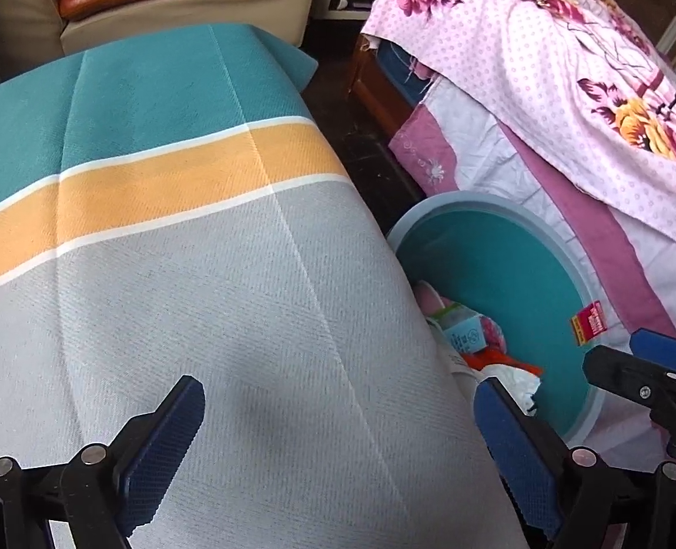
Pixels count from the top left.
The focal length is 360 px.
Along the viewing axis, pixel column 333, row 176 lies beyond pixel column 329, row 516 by 2.9 inches.
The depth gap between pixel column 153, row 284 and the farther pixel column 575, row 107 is 5.8 inches.
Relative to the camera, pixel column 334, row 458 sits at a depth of 5.1 inches.
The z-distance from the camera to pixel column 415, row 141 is 22.4 inches.
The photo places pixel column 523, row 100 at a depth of 13.3 inches.
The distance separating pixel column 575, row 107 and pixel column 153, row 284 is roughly 16.0 inches.
